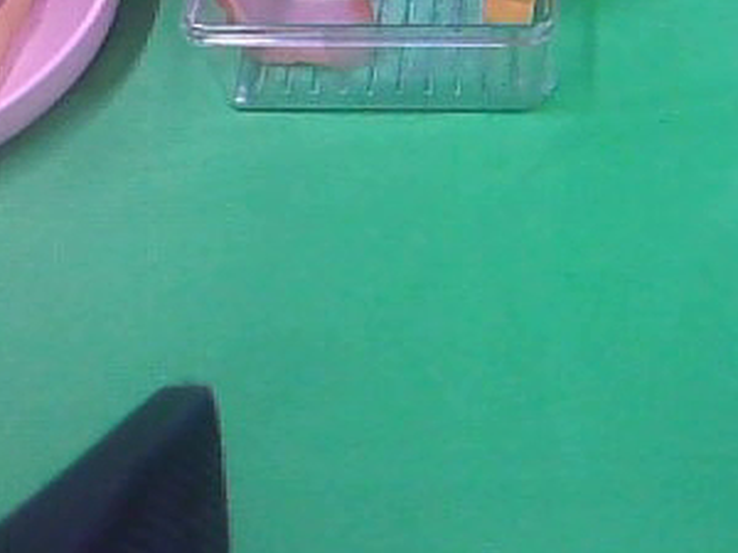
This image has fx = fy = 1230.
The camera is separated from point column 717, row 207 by 42.0 cm.
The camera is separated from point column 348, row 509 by 38.0 cm.
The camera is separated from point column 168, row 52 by 49.2 cm.
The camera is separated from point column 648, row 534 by 36.2 cm.
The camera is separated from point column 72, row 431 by 40.6 cm.
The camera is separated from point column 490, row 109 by 45.5 cm.
